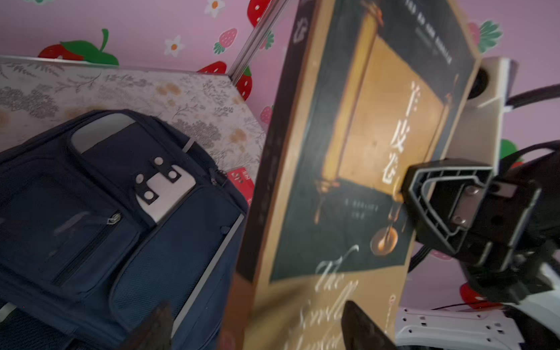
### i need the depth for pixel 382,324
14.5 centimetres

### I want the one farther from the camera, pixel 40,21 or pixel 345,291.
Pixel 40,21

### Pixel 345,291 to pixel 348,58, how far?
9.5 centimetres

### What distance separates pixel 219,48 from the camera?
71.4 centimetres

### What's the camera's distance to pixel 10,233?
22.5 centimetres

